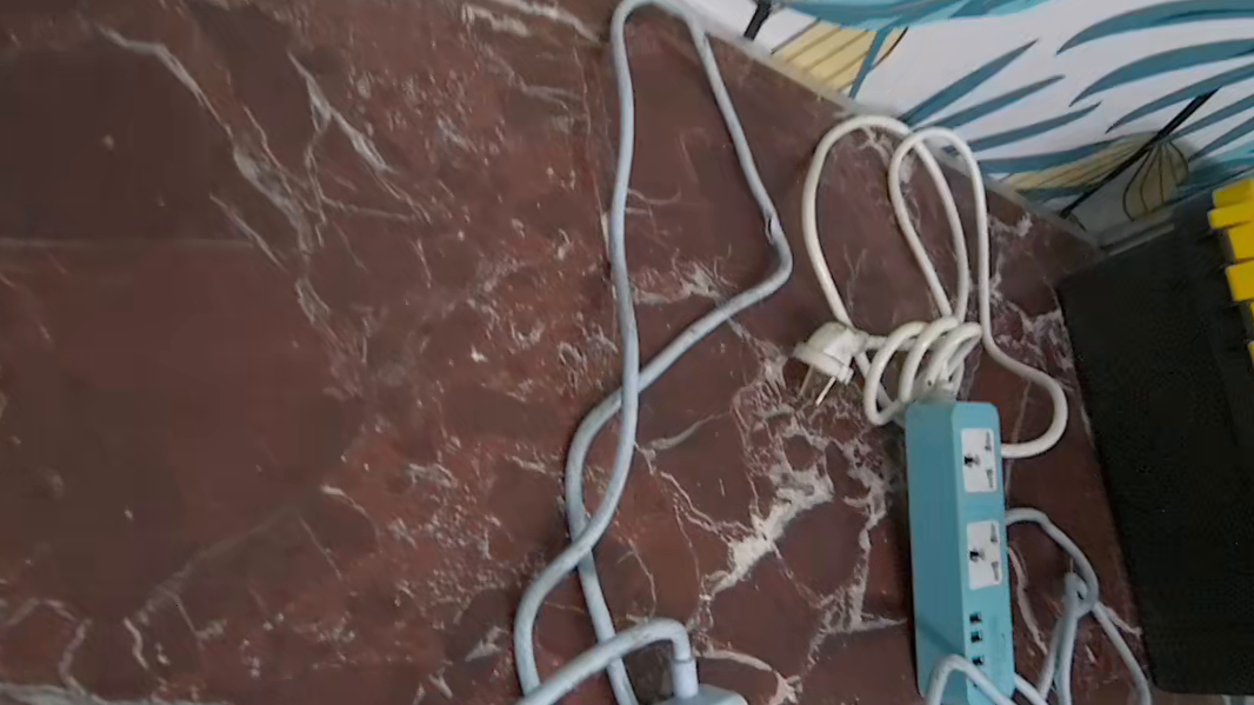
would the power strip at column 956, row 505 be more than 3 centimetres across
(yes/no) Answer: yes
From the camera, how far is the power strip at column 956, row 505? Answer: 44 centimetres
